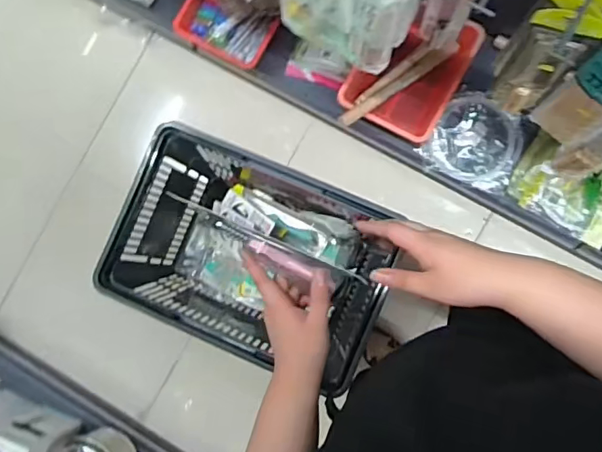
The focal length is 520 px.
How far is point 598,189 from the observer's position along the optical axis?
1.312 m

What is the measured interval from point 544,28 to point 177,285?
31.34 inches

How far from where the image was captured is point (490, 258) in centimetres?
48.0

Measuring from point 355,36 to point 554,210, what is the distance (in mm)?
726

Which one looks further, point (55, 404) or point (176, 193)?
point (55, 404)

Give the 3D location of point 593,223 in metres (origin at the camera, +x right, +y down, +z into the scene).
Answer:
(0.749, -0.006, 1.320)

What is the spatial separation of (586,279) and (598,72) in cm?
46.3

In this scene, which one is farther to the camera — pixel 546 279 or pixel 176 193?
pixel 176 193

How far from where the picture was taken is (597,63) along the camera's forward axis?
76.8cm

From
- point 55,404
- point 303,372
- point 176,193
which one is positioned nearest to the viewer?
point 303,372

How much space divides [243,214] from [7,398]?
3.265 ft

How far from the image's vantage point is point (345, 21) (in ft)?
3.119

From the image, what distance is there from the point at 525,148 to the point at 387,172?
66.4cm

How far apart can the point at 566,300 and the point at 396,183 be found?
1.583 meters

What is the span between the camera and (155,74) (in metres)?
1.863

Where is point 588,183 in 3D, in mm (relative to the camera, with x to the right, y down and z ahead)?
(734, -108, 1318)

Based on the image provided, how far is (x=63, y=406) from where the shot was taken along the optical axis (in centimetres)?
153.9

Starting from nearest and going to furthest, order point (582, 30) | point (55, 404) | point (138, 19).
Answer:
point (582, 30) → point (55, 404) → point (138, 19)

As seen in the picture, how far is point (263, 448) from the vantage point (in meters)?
0.563

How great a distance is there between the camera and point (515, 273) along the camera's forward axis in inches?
18.54

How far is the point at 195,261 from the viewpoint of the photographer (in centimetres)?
114.7

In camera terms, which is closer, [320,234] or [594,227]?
[320,234]

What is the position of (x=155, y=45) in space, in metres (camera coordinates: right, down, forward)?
(-0.499, -0.617, 1.765)
